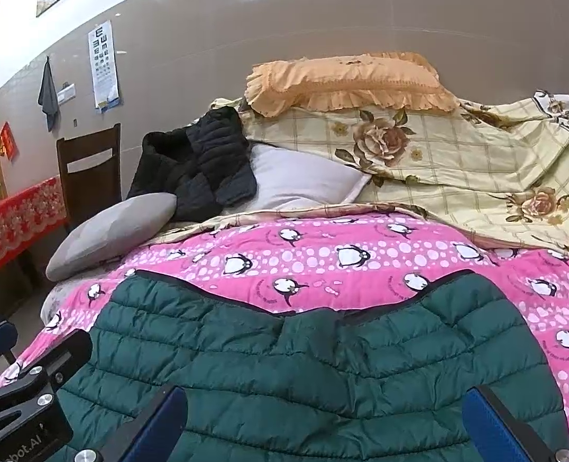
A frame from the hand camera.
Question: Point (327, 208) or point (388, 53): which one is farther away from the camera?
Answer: point (388, 53)

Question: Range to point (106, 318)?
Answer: ~31.9 cm

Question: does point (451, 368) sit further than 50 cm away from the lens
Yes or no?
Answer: no

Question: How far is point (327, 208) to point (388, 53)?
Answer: ~93.0 cm

